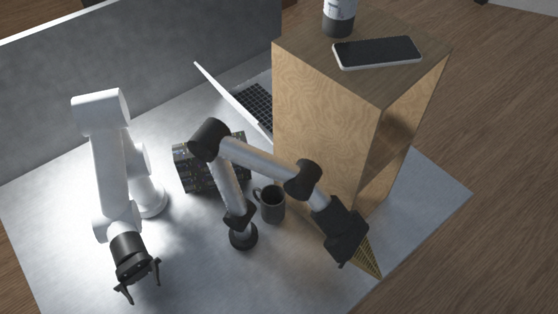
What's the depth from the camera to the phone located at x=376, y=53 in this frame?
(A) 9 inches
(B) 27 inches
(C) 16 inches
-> B
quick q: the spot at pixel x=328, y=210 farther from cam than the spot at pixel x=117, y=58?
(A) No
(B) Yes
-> A
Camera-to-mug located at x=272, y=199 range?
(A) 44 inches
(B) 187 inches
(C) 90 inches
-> A
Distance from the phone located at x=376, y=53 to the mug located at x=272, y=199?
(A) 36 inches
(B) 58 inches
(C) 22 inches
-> C
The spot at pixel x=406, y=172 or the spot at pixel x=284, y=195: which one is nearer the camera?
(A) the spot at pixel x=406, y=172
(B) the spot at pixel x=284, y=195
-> B
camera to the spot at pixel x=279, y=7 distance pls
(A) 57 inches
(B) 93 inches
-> A
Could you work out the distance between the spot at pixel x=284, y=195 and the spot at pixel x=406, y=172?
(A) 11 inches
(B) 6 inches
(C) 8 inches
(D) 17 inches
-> D
